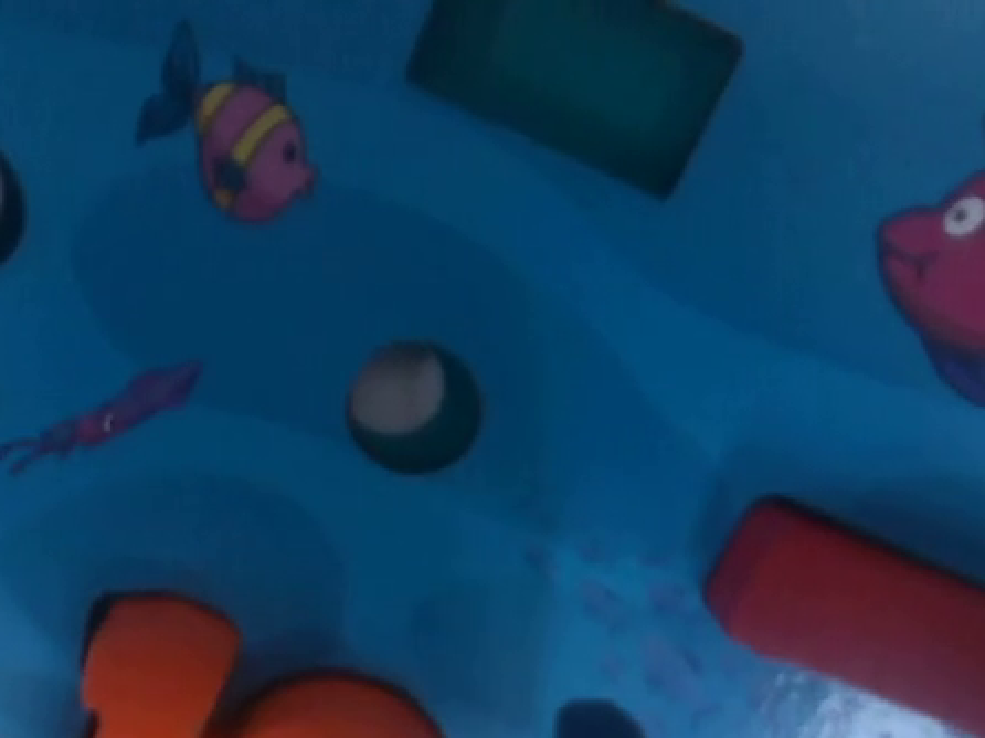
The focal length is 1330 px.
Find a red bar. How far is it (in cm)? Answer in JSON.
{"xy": [891, 619], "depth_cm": 13.0}
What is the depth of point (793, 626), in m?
0.132
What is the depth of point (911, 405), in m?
0.130
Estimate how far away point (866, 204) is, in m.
0.125
